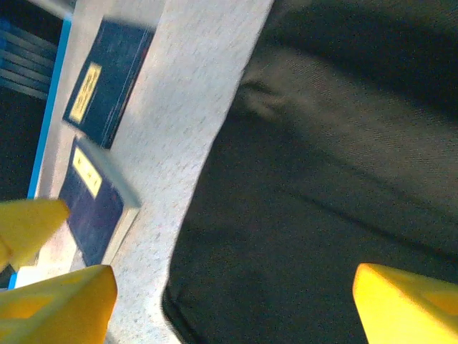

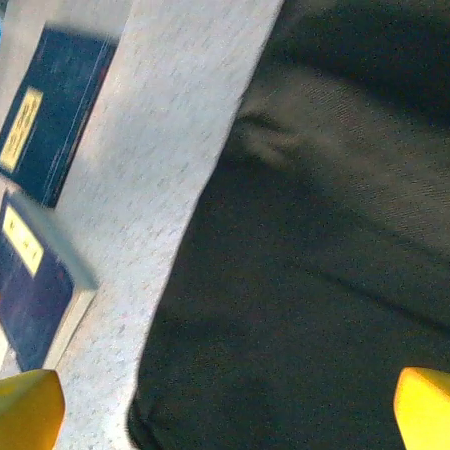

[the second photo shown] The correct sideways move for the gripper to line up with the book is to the left.
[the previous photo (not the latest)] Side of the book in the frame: left.
